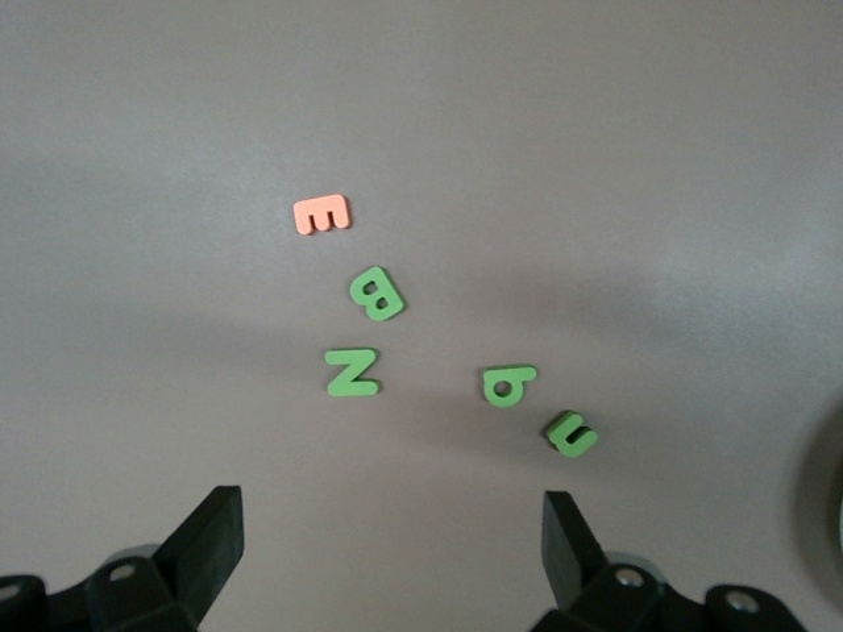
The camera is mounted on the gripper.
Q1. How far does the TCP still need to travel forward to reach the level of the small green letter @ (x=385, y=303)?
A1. About 0.162 m.

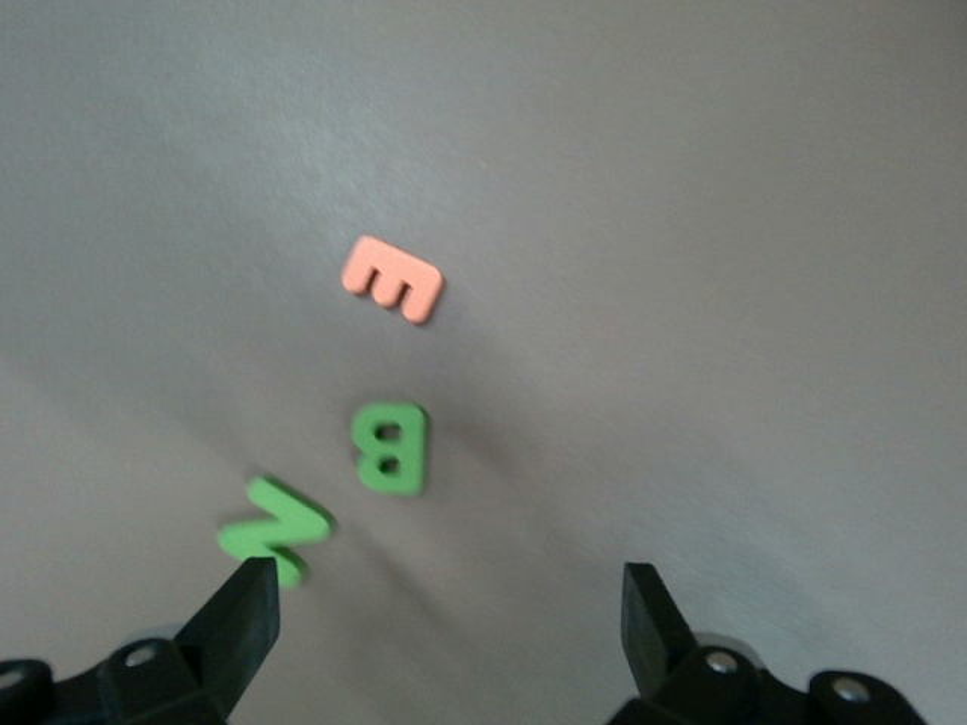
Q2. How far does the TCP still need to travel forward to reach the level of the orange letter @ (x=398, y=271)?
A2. About 0.047 m.

